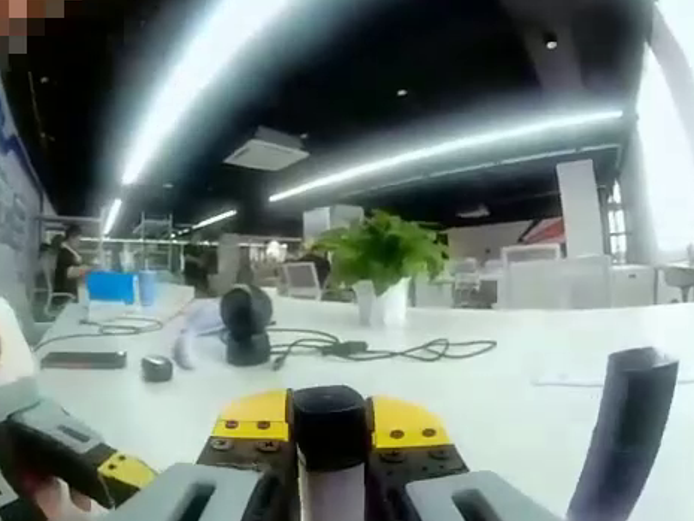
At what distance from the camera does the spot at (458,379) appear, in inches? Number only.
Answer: 16.1
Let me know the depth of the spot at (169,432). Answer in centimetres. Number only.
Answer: 24.7
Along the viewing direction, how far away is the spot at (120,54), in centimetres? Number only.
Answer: 174.5
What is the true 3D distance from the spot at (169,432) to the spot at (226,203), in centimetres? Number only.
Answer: 554.4
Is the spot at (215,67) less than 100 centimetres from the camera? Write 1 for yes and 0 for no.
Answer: 0
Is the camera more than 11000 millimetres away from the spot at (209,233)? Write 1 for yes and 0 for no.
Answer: 0
